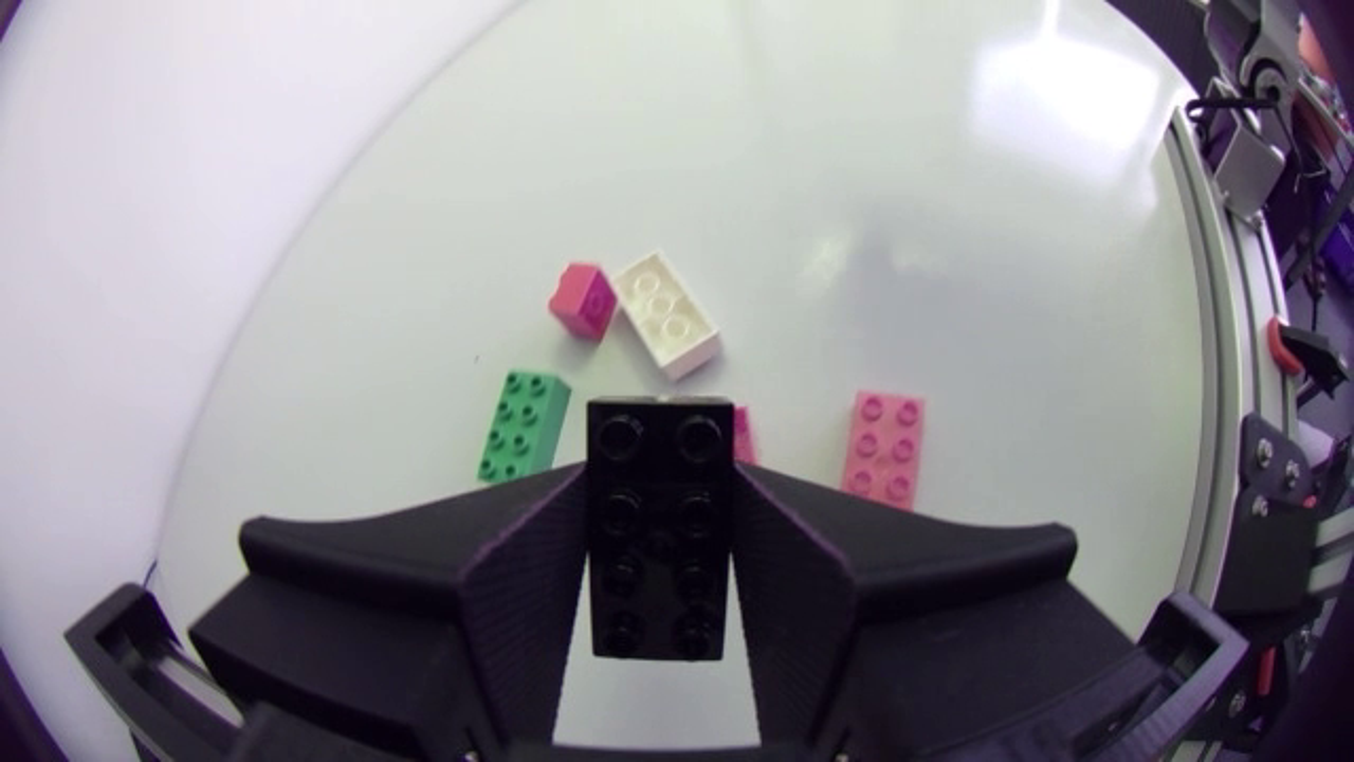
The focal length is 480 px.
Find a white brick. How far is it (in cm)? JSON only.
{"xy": [667, 316], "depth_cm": 23.4}
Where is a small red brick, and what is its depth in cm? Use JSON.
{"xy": [582, 299], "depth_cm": 24.3}
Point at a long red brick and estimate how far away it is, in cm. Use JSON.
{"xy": [887, 447], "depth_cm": 17.4}
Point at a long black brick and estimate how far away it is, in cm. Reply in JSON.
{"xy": [661, 532], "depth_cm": 9.5}
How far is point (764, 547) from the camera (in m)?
0.073
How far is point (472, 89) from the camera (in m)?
0.496
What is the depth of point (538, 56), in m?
0.481
